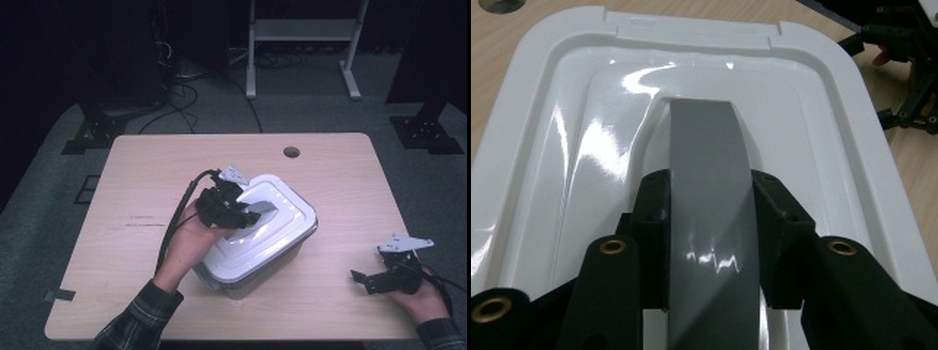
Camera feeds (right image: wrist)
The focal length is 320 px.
<question>Camera-to-white lid @ x=551, y=146 range? Reply in plain English.</question>
<answer>It's about 0.125 metres away.</answer>
<question>Compute the depth of point x=865, y=37 in camera coordinates. Reply in plain English.</question>
<answer>Roughly 0.344 metres from the viewpoint.</answer>
<question>Roughly how far is point x=625, y=124 from the white lid @ x=551, y=146 in the actual scene? Reply in plain English.</question>
<answer>Just about 0.032 metres.</answer>
<question>Estimate the distance that separates point x=659, y=297 and point x=603, y=153. Reply in plain English.</question>
<answer>Somewhere around 0.075 metres.</answer>
<question>Let me know whether point x=484, y=76 is farther from the camera than 0.2 metres.</question>
<answer>Yes.</answer>
<question>Looking at this photo, what's the depth of point x=921, y=99? Reply in plain English.</question>
<answer>Approximately 0.299 metres.</answer>
